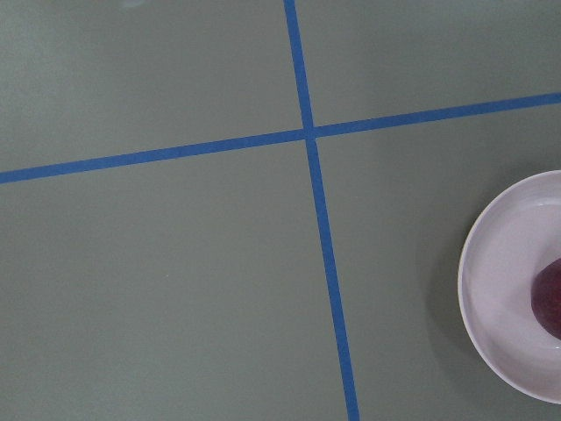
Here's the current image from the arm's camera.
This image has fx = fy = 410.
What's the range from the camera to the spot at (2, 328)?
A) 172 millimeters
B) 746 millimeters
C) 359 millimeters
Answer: C
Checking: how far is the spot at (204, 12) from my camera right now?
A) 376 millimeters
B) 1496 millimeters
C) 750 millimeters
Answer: A
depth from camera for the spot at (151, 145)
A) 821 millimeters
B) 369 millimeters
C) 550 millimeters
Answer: B
